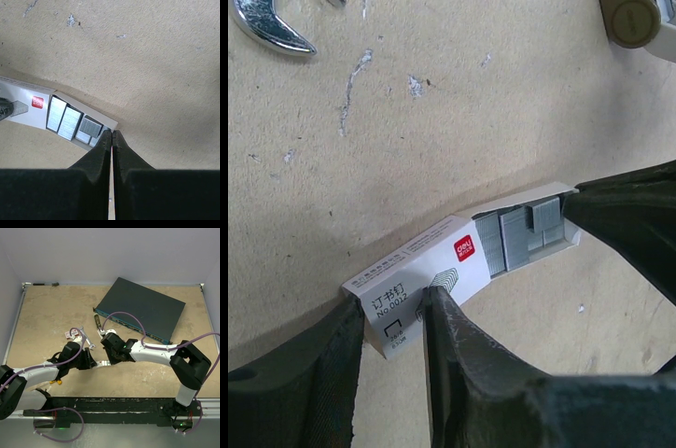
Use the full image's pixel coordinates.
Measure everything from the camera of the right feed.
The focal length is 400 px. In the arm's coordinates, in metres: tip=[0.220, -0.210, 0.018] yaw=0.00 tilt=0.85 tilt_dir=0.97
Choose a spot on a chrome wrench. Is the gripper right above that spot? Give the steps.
Chrome wrench: at (269, 23)
Spot straight below the gripper: (399, 295)
Gap right in the picture ~ -0.042 m
Gap up in the picture ~ 0.088 m
Picture right, in the arm's axes = (cos(yaw), sin(yaw)) = (cos(0.00), sin(0.00)) = (1.000, 0.000)
Picture up, in the arm's axes = (-sin(yaw), cos(yaw)) = (0.000, 1.000)
Move = gap right * picture right + gap up * picture up = -0.042 * (1.000, 0.000) + 0.088 * (0.000, 1.000) = (-0.042, 0.088) m
New position = tip + move = (0.220, -0.210) + (-0.042, 0.088) = (0.178, -0.122) m
Distance to move = sqrt((-0.042)**2 + 0.088**2) = 0.098 m
Lined up (within 0.02 m)? 0.098 >= 0.02, so no
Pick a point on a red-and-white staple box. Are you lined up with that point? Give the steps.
Red-and-white staple box: at (430, 275)
Spot straight below the gripper: (399, 295)
Gap right in the picture ~ 0.010 m
Gap up in the picture ~ 0.008 m
Picture right, in the arm's axes = (cos(yaw), sin(yaw)) = (cos(0.00), sin(0.00)) = (1.000, 0.000)
Picture up, in the arm's axes = (-sin(yaw), cos(yaw)) = (0.000, 1.000)
Move = gap right * picture right + gap up * picture up = 0.010 * (1.000, 0.000) + 0.008 * (0.000, 1.000) = (0.010, 0.008) m
New position = tip + move = (0.220, -0.210) + (0.010, 0.008) = (0.230, -0.202) m
Distance to move = sqrt(0.010**2 + 0.008**2) = 0.013 m
Lined up (within 0.02 m)? 0.013 < 0.02, so yes
